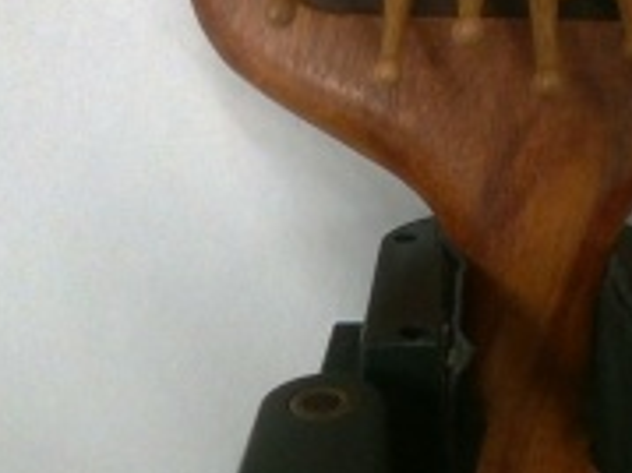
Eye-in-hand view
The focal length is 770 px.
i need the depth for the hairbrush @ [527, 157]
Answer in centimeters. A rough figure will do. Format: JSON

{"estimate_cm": 7}

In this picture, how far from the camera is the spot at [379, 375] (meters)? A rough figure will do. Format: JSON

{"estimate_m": 0.07}

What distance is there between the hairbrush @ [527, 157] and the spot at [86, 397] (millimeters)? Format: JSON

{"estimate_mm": 73}

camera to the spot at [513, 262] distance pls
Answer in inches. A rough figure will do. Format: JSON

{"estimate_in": 3}

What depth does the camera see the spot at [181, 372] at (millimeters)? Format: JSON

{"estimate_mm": 112}

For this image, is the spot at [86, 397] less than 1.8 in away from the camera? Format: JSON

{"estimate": false}

